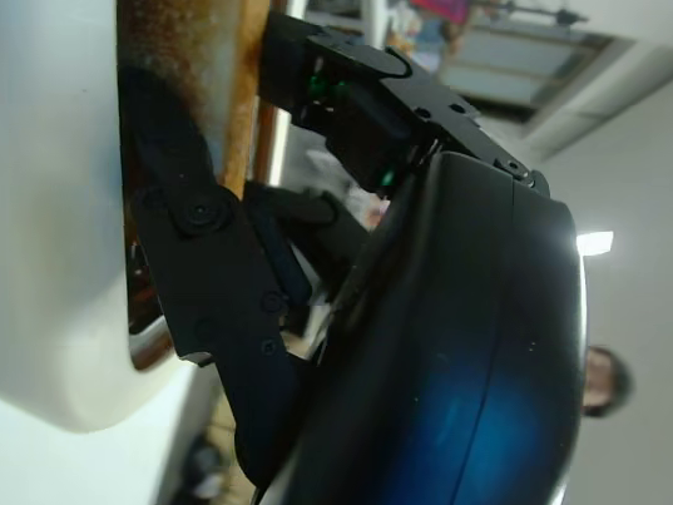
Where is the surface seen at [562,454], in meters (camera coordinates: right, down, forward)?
(0.032, 0.029, 0.056)

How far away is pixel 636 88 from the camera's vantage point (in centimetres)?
310.9

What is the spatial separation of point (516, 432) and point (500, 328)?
0.047ft

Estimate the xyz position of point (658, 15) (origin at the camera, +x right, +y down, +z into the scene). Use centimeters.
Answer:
(207.9, -152.8, 241.2)

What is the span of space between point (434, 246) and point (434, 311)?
0.011m

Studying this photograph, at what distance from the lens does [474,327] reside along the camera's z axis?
0.058 metres

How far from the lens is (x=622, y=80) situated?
310.2cm

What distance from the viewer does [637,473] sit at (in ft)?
7.044

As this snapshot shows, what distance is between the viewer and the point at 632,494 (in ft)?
6.979

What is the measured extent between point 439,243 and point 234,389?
44mm

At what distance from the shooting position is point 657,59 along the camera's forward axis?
2.832 metres

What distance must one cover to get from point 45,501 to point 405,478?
430mm

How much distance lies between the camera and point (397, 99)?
0.096m

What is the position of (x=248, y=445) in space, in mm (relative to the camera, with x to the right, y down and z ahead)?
(-15, 33, 65)

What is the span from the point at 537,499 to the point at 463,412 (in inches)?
0.61

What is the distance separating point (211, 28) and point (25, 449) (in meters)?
0.348

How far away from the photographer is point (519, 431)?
0.054 metres

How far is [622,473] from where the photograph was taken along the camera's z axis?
2223mm
